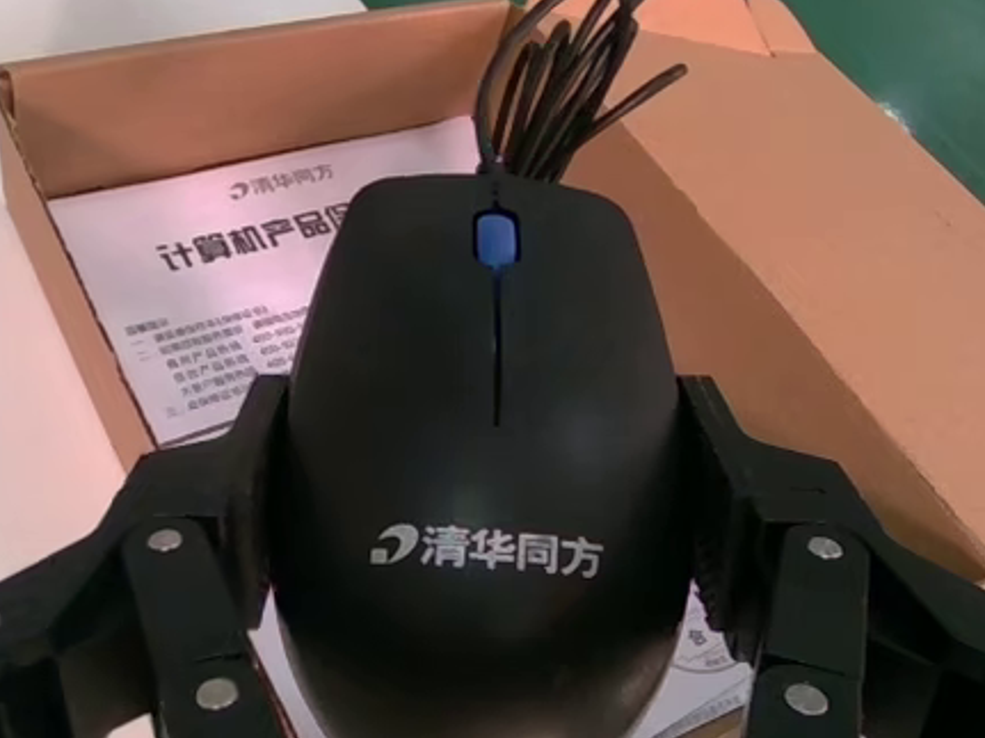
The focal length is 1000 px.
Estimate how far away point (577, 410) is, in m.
0.13
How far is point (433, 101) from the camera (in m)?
0.35
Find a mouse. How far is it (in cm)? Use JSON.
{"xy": [483, 487], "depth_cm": 12.4}
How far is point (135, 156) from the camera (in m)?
0.30
